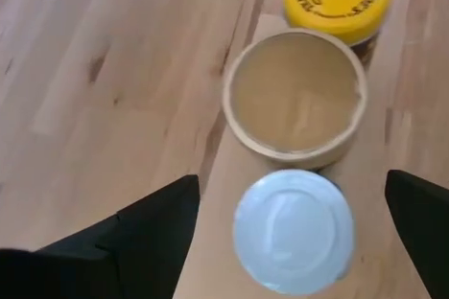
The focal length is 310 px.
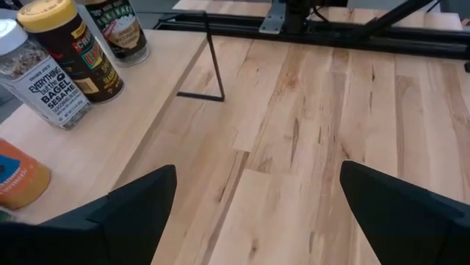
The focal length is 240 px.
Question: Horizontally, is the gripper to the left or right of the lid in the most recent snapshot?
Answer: right

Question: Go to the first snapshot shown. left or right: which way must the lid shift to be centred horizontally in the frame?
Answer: left

